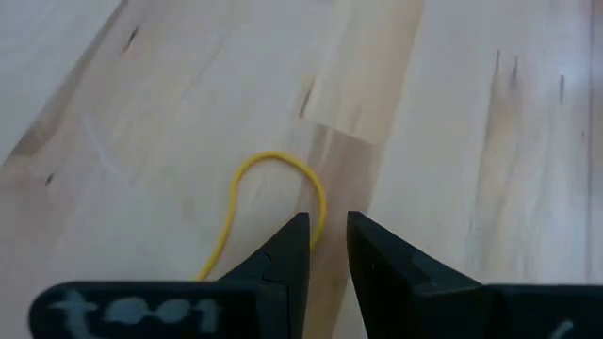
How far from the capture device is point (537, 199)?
13.5cm

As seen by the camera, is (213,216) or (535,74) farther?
(535,74)

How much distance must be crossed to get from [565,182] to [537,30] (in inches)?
3.42

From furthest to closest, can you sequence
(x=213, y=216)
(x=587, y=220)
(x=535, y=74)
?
(x=535, y=74) → (x=587, y=220) → (x=213, y=216)

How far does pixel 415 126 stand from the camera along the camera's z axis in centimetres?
13.7

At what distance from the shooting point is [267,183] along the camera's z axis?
0.393ft

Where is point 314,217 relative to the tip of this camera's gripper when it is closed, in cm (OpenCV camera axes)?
(-0.6, -0.2, 0.9)

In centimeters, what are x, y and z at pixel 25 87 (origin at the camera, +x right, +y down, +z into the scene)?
(-10.8, -3.3, 11.7)

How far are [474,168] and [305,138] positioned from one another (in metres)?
0.076

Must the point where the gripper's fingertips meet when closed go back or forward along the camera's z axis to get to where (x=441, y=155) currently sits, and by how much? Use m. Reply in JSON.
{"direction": "forward", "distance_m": 0.025}

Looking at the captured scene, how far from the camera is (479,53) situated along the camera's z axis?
0.155 metres

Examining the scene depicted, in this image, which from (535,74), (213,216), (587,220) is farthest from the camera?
(535,74)

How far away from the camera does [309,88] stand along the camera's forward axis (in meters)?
0.135

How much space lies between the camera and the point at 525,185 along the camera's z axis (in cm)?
13.6

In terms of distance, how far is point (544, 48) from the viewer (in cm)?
16.3

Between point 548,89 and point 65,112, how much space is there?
22.2 centimetres

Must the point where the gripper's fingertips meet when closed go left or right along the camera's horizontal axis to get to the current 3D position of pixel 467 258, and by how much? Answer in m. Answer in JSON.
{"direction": "right", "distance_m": 0.056}

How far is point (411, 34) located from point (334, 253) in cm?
11.5

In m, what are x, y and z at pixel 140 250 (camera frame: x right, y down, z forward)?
(-0.057, 0.027, 0.106)

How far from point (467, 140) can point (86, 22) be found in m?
0.176

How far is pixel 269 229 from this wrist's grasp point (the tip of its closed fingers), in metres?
0.023

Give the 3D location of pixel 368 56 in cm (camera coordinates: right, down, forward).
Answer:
(3.1, -5.6, 14.5)

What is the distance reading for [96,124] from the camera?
0.384 feet

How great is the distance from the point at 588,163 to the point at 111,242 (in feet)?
0.687

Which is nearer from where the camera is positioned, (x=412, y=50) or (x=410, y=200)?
(x=410, y=200)

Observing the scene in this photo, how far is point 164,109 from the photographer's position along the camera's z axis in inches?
4.83
